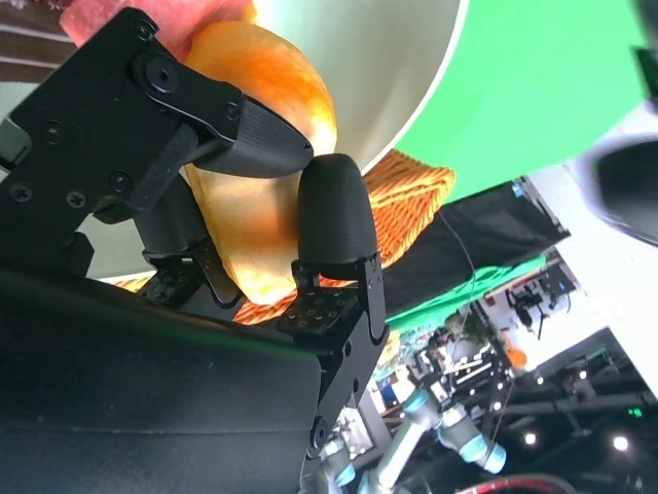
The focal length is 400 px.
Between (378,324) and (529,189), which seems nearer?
(378,324)

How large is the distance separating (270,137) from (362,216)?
0.122 ft

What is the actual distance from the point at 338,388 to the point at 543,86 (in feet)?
1.52

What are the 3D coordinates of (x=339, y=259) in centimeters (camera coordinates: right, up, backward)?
(0.1, -0.4, -11.2)

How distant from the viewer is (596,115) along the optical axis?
59.0 cm

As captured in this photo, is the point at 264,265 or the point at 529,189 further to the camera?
the point at 529,189

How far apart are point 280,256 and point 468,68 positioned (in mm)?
301

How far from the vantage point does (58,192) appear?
6.0cm

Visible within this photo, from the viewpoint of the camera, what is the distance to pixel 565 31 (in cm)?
35.6

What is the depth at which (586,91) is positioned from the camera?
49.3 centimetres

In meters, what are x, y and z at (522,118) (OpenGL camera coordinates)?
(0.231, 0.156, -0.485)

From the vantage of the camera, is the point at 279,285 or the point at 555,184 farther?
the point at 555,184

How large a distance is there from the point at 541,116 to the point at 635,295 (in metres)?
2.33

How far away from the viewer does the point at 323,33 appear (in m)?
0.20

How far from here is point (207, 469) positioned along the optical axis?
6.1 cm

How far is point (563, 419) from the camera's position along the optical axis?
195.00 inches

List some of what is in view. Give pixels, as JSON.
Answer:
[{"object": "golden bread roll", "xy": [257, 74]}]

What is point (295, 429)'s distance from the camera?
7.5 centimetres
